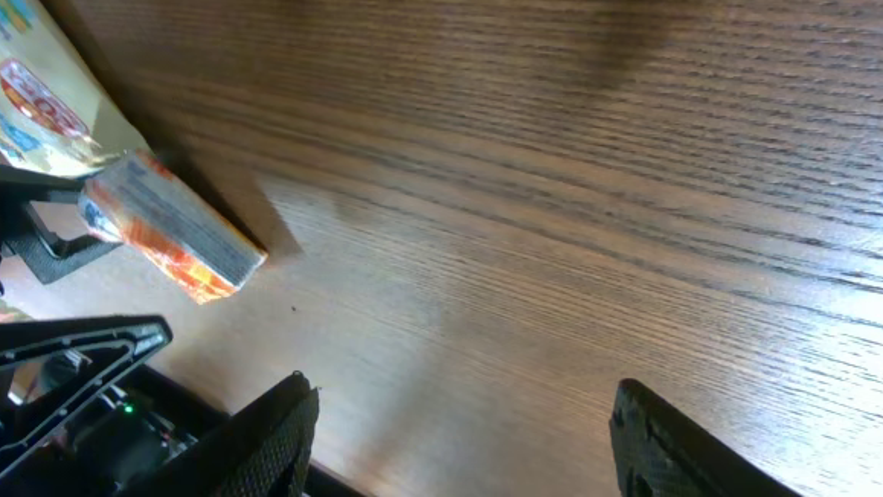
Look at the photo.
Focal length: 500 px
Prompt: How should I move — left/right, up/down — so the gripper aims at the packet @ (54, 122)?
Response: Shift 0.196 meters to the left and 0.017 meters up.

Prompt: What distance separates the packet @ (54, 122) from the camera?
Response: Roughly 0.235 meters from the viewpoint.

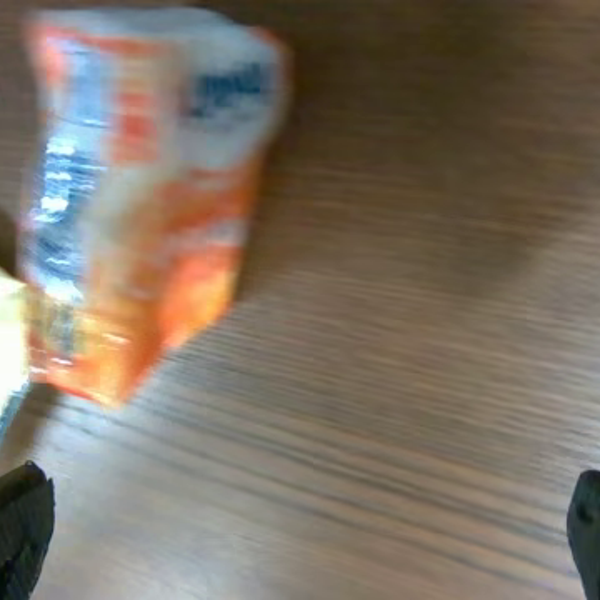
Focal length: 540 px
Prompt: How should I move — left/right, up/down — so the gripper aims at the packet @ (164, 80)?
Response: Shift 0.023 meters to the left and 0.067 meters up.

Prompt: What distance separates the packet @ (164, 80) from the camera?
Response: Roughly 0.085 meters from the viewpoint.

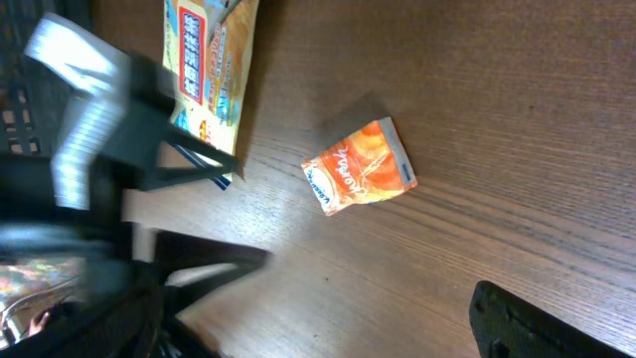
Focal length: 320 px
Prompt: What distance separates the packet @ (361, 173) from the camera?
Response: Roughly 0.223 meters from the viewpoint.

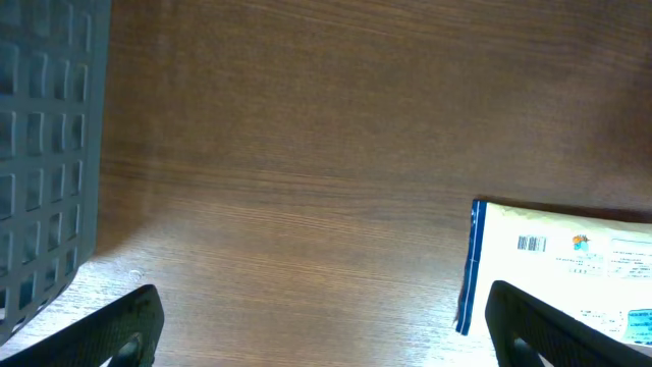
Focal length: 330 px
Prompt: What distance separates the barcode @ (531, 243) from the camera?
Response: Roughly 0.325 meters from the viewpoint.

